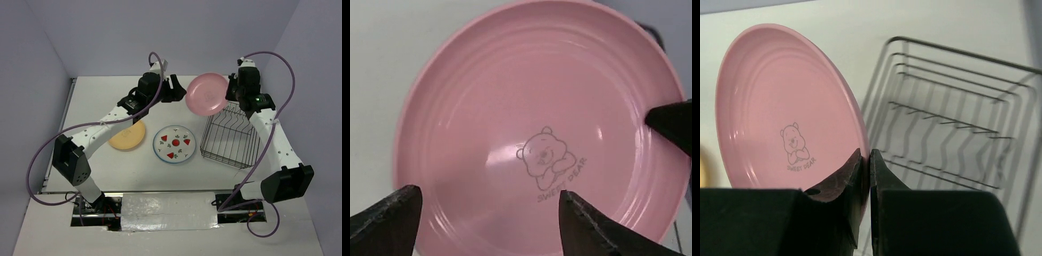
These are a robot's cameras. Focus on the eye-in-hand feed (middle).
left or right for the pink plate @ (542,144)
Return JSON.

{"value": "right"}

Tool tip moves 17 centimetres along its heading. Still short of the pink plate @ (542,144) afterwards? Return JSON.

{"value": false}

